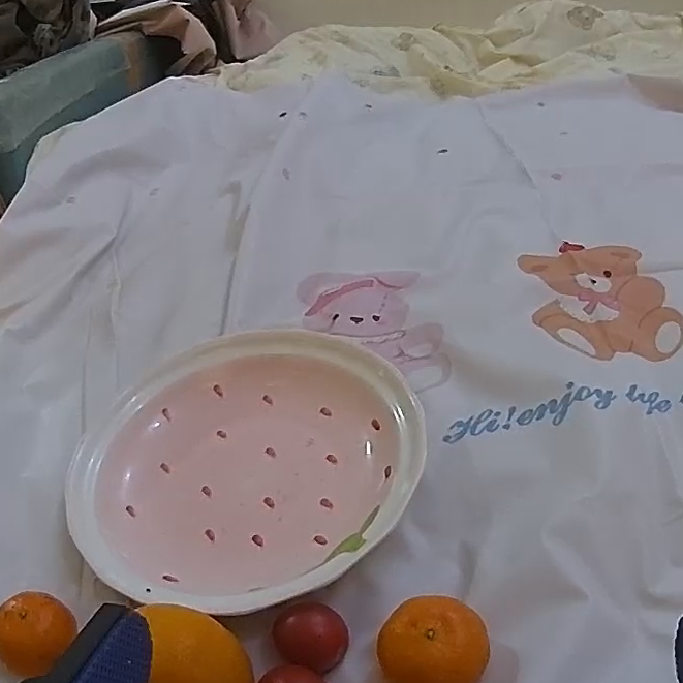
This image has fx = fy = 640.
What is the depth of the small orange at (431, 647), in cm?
25.6
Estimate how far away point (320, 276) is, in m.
0.48
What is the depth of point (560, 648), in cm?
24.6
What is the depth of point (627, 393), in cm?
35.3
